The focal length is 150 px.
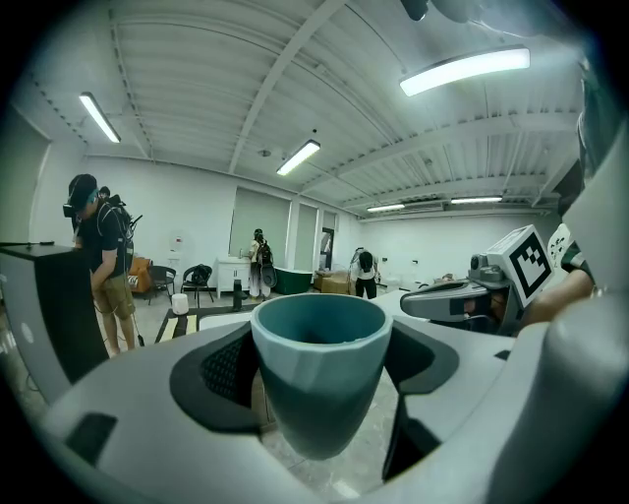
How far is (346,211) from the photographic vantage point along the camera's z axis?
5.062 meters

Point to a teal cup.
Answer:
(320, 369)

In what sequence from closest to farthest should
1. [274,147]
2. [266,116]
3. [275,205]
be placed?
[266,116] → [274,147] → [275,205]

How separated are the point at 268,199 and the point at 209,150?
5.787 ft

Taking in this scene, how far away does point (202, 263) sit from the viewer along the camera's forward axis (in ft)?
8.589

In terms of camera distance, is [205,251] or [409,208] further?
[409,208]

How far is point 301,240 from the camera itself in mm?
4231

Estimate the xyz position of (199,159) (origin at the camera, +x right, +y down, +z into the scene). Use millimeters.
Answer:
(-2335, -1793, 2224)

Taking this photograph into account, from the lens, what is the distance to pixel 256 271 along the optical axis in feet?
9.141

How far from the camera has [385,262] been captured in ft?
15.938

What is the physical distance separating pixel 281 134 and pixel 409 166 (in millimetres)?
2232

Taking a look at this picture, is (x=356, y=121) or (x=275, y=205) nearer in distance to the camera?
(x=356, y=121)

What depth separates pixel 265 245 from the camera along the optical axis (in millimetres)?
2794

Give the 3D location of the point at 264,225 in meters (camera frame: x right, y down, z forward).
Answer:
(-1.284, -0.600, 3.558)

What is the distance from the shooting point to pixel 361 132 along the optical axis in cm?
167.3

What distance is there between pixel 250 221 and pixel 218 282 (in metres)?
1.540

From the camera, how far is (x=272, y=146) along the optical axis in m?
2.111

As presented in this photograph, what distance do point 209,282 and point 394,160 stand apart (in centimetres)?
427.8
